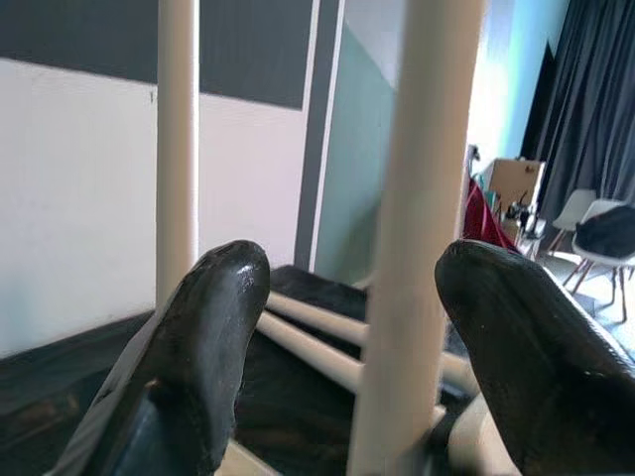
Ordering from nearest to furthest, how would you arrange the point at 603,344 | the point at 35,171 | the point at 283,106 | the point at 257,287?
the point at 603,344 → the point at 257,287 → the point at 35,171 → the point at 283,106

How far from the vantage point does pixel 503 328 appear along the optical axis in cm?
7.2

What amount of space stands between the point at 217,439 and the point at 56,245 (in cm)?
46.5

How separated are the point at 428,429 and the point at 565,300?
0.220ft

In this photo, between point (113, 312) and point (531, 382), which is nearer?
point (531, 382)

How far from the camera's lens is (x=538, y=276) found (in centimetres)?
7.0

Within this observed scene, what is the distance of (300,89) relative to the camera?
0.814m

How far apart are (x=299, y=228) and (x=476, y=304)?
31.49 inches

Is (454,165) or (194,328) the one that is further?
(454,165)

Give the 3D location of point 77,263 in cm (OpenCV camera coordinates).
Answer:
(-27.9, 3.2, 46.4)

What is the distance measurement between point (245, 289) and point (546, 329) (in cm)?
5.5

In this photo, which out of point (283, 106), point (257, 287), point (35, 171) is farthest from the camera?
point (283, 106)

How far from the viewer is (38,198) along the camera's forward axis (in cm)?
42.0

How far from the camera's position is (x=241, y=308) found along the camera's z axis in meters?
0.080

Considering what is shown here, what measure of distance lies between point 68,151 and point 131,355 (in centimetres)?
45.7

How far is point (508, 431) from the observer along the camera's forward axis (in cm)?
7.1

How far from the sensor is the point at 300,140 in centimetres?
83.7

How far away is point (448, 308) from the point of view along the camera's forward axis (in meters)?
0.097

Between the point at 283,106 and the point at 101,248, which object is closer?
the point at 101,248

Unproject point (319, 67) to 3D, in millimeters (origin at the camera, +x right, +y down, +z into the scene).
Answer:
(-3, -351, 849)

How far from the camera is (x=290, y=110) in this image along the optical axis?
0.803m

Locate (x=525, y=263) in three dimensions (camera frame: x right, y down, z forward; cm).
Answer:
(3.7, 0.5, 7.4)
